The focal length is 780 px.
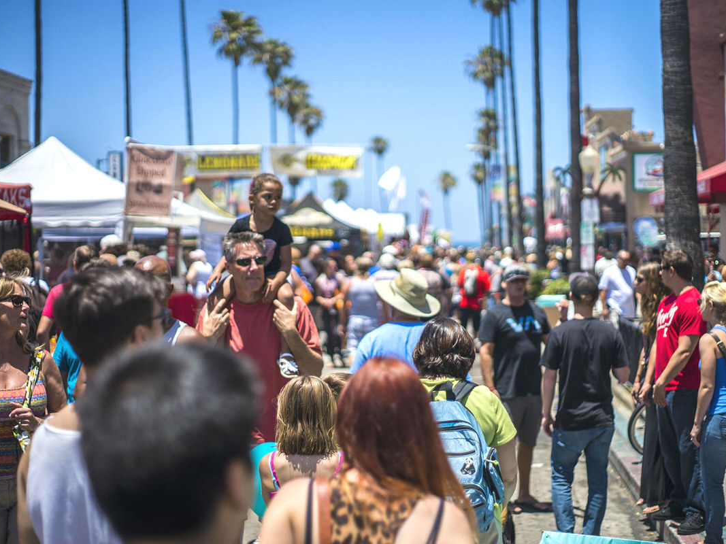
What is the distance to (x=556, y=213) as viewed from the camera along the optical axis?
77.2m

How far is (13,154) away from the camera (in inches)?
859

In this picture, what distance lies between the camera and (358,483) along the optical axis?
6.69ft

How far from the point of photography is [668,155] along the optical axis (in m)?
8.03

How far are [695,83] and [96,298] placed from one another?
53.6 ft

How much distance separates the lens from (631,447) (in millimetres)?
7826

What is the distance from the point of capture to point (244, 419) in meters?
1.38

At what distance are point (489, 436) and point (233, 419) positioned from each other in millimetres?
2433

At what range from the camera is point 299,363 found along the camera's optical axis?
14.6 ft

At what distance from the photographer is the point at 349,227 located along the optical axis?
28497 mm

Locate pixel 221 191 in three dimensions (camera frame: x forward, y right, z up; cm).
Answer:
(6841, -1234, 704)

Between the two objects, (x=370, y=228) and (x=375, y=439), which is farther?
(x=370, y=228)

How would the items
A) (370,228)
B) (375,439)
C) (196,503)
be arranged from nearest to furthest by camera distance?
1. (196,503)
2. (375,439)
3. (370,228)

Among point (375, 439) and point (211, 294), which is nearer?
point (375, 439)

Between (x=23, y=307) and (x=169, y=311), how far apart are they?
0.99 m

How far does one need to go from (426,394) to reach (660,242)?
2885cm

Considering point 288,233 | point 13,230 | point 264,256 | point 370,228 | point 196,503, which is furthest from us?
point 370,228

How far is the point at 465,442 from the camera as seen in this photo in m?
3.13

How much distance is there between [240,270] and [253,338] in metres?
0.40

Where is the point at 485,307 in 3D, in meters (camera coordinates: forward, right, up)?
(18.20, 2.86, -0.83)

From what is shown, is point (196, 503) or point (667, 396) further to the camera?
point (667, 396)

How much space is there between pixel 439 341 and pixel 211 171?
18.3m

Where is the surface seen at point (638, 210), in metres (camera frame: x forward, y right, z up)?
(34.30, 12.17, 2.72)
